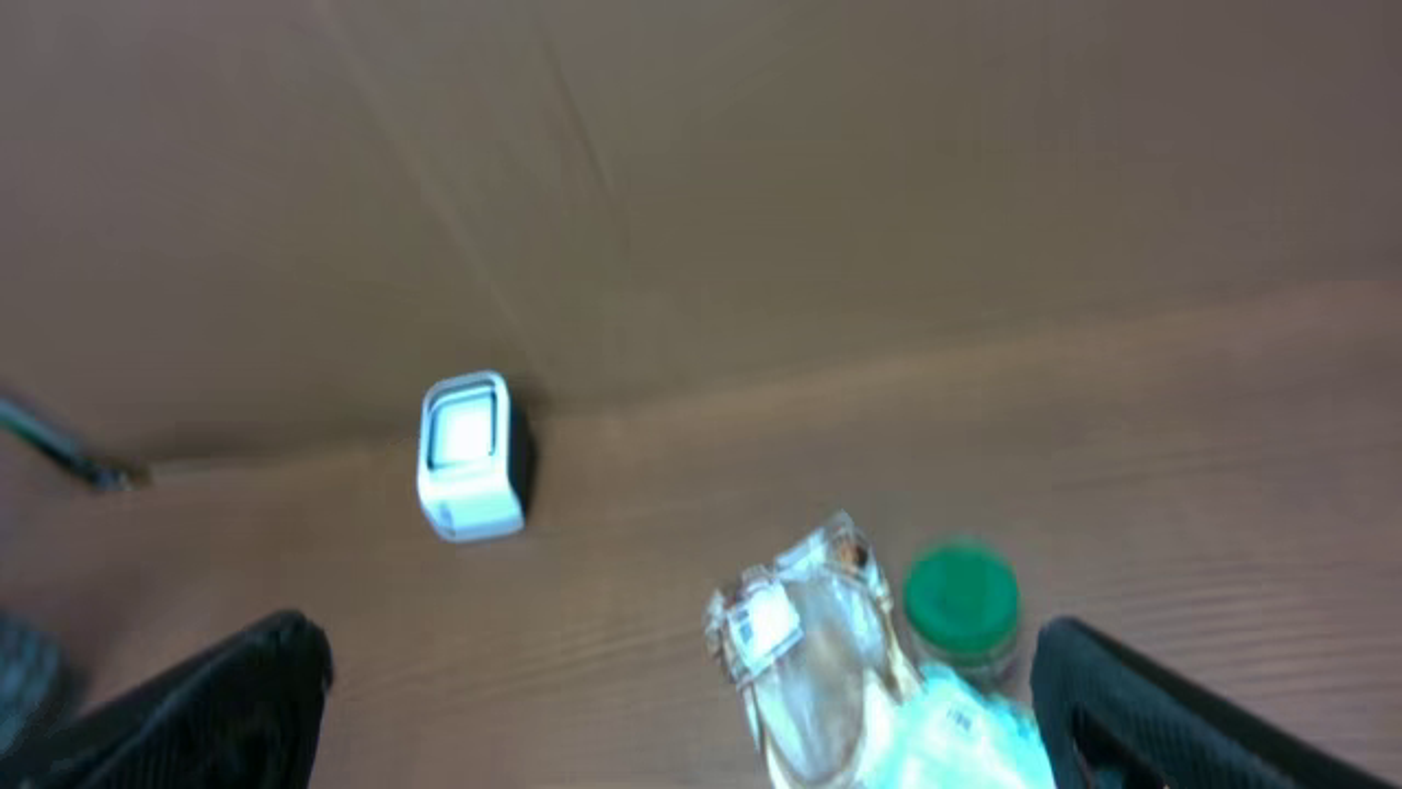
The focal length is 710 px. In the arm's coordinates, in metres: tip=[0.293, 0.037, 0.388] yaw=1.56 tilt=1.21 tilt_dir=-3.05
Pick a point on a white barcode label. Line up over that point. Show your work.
White barcode label: at (767, 627)
Spot straight below the gripper: below the image
Gap right in the image: about -0.056 m
Gap up in the image: about 0.183 m
Image right, in the arm's axes = (cos(yaw), sin(yaw)) = (cos(1.56), sin(1.56)) = (0.011, 1.000)
Image up, in the arm's axes = (-sin(yaw), cos(yaw)) = (-1.000, 0.011)
Move = gap right * image right + gap up * image up = -0.056 * (0.011, 1.000) + 0.183 * (-1.000, 0.011) = (-0.184, -0.054) m
Target = tip + move = (0.293, 0.037) + (-0.184, -0.054) = (0.109, -0.017) m
Length of the move = sqrt((-0.184)^2 + (-0.054)^2) = 0.192 m
Already lined up (within 0.02 m)? 0.192 >= 0.02, so no
